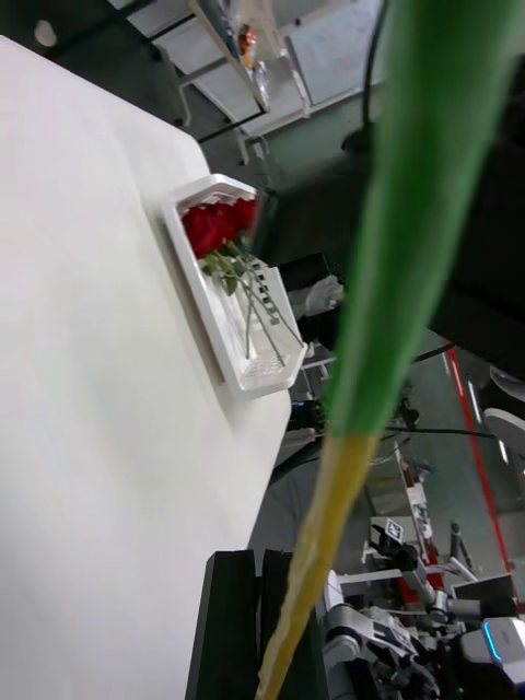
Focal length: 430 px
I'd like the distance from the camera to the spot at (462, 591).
2.85 m

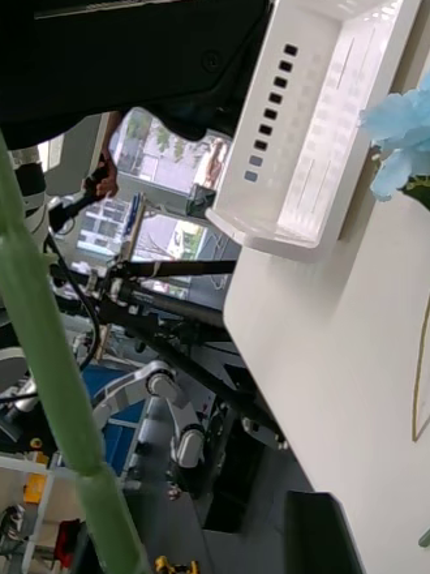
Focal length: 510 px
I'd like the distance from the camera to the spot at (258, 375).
0.78 m

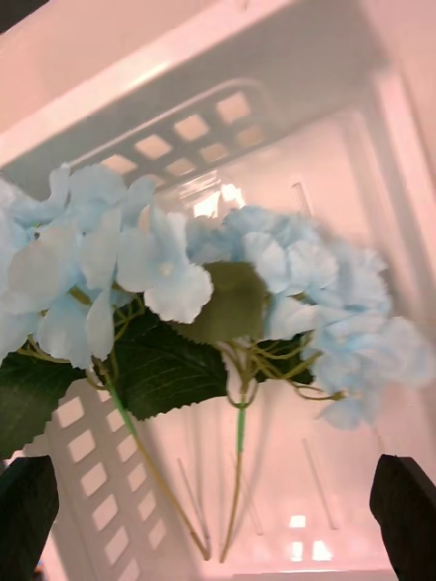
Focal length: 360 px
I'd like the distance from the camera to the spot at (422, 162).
0.20 m

